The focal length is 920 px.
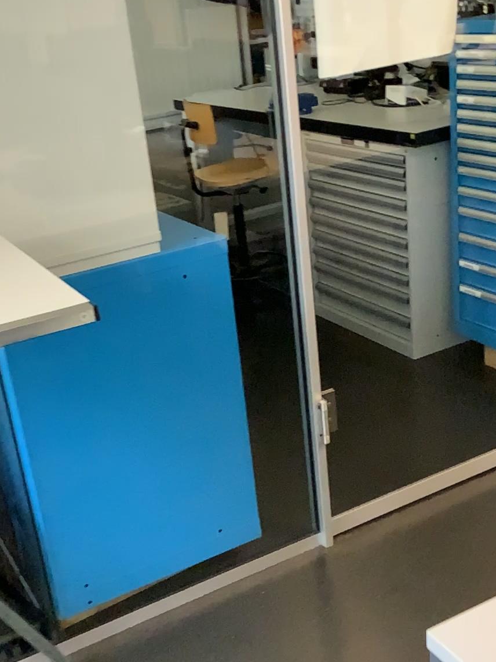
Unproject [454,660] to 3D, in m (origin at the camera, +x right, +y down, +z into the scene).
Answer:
(0.25, 0.39, 1.10)

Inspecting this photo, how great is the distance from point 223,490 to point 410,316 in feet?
5.03

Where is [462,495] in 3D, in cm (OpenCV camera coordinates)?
(64, 49, 274)

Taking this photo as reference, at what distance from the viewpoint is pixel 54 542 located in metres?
2.21

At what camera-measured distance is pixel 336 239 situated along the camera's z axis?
3871 millimetres

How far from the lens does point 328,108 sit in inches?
147

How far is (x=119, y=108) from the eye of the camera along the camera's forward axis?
2.00 metres

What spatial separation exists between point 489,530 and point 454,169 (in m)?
1.50

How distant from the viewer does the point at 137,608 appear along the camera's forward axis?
2.35 metres

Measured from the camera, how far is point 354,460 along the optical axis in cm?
296

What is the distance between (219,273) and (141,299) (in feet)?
0.73

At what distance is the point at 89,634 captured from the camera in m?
2.28

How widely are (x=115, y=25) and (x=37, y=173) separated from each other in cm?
35

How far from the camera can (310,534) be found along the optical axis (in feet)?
8.49

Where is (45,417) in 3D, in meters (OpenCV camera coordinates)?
(-0.47, 0.20, 2.12)

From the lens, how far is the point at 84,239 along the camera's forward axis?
2047 millimetres
